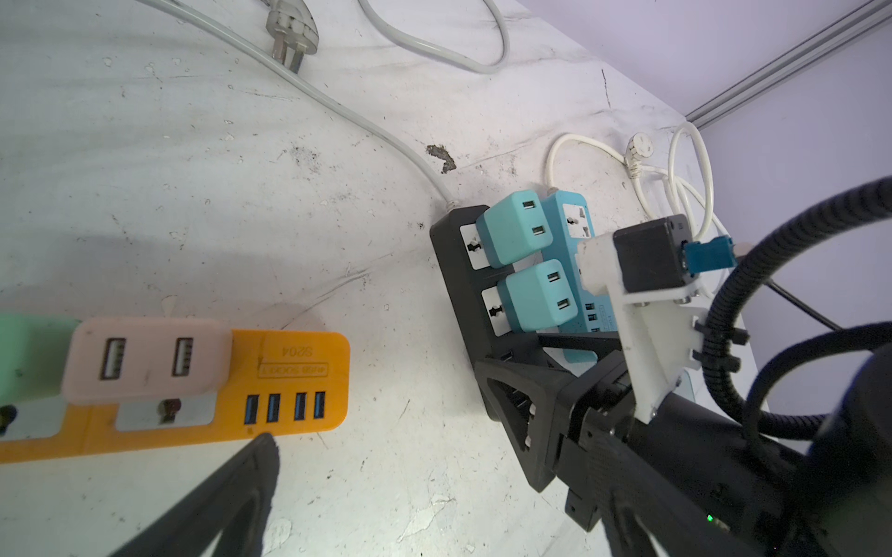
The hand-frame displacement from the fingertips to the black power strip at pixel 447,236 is 0.9cm to the right, 0.4cm up and 16.5cm forward.
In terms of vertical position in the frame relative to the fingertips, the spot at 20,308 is further up.
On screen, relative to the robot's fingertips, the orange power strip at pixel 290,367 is higher.
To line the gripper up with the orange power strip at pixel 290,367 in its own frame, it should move 7.6cm to the left and 2.7cm down.
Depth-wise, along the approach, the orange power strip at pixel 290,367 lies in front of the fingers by 6.6cm.
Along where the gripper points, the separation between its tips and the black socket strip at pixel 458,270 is 15.3cm.
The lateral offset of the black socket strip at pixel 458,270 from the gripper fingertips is 1.8cm to the right.
